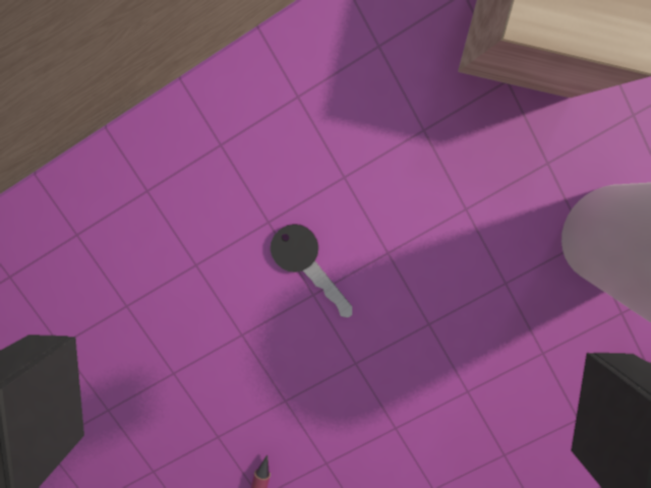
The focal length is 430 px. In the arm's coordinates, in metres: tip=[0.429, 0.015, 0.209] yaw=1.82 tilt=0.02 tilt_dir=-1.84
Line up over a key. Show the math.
Key: at (304, 260)
Where the gripper would land: (332, 263)
Gap right in the image ≈ -0.014 m
Gap up in the image ≈ 0.002 m
Image right, in the arm's axes = (cos(yaw), sin(yaw)) = (cos(1.82), sin(1.82)) = (-0.247, 0.969)
Image up, in the arm's axes = (-sin(yaw), cos(yaw)) = (-0.969, -0.247)
Move = gap right × image right + gap up × image up = -0.014 × (-0.247, 0.969) + 0.002 × (-0.969, -0.247) = (0.002, -0.014) m
Goal = tip + move = (0.429, 0.015) + (0.002, -0.014) = (0.431, 0.001) m
Length of the move = √(0.002² + (-0.014)²) = 0.014 m
Already lined up (within 0.02 m)? 0.014 < 0.02, so yes
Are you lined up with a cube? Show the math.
Cube: at (559, 44)
Where the gripper would land: (332, 263)
Gap right in the image ≈ 0.073 m
Gap up in the image ≈ 0.091 m
Image right, in the arm's axes = (cos(yaw), sin(yaw)) = (cos(1.82), sin(1.82)) = (-0.247, 0.969)
Image up, in the arm's axes = (-sin(yaw), cos(yaw)) = (-0.969, -0.247)
Move = gap right × image right + gap up × image up = 0.073 × (-0.247, 0.969) + 0.091 × (-0.969, -0.247) = (-0.106, 0.048) m
Goal = tip + move = (0.429, 0.015) + (-0.106, 0.048) = (0.323, 0.063) m
Length of the move = √((-0.106)² + 0.048²) = 0.116 m
Lined up (within 0.02 m)? 0.116 ≥ 0.02, so no
